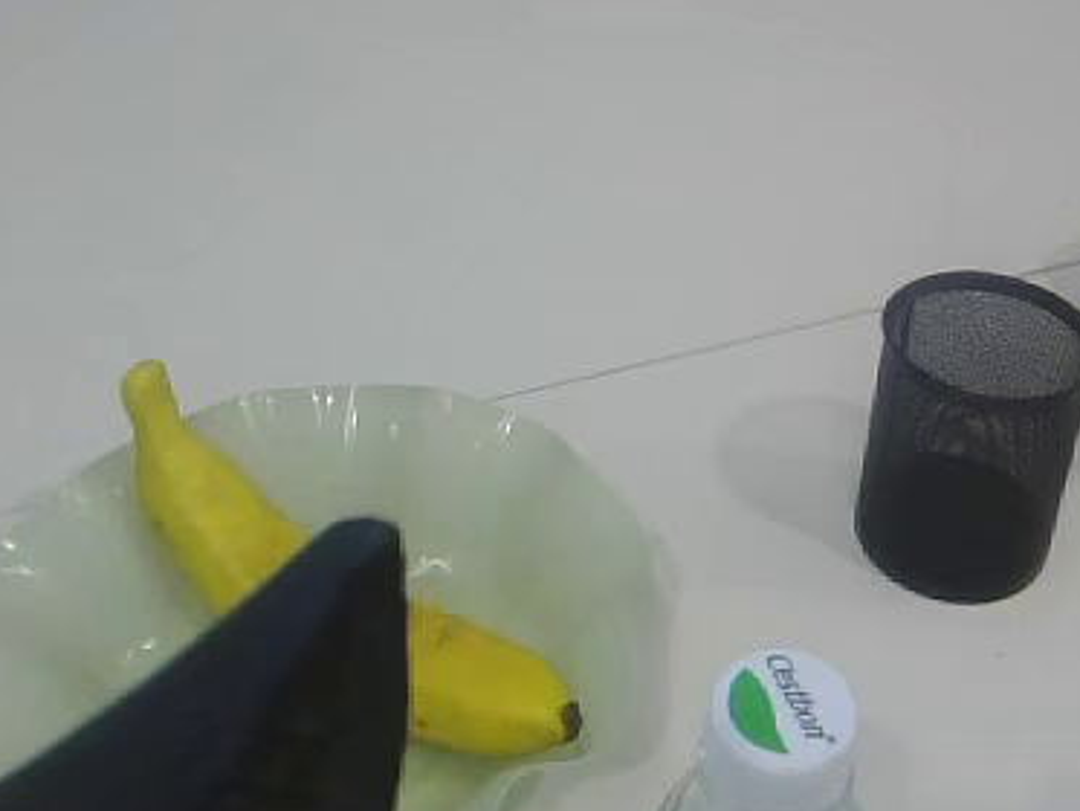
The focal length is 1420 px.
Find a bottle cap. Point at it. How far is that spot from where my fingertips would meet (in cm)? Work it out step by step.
Where the fingertips would meet: pixel (758, 616), depth ≈ 12.0 cm
Bottle cap: pixel (783, 716), depth ≈ 29.2 cm
Forward = object depth − fingertip depth = 29.2 − 12.0 = 17.2 cm
Right of the fingertips ≈ 0.8 cm
Down from the fingertips ≈ 6.6 cm
Straight-line distance = √(forward² + right² + down²) = √(17.2² + 0.8² + 6.6²) = 18.4 cm
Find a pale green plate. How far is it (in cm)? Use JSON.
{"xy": [519, 537], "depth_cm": 53.1}
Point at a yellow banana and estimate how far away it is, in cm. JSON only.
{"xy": [487, 696], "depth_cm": 45.0}
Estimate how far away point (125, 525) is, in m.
0.505
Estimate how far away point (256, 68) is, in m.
0.881
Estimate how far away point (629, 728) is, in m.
0.501
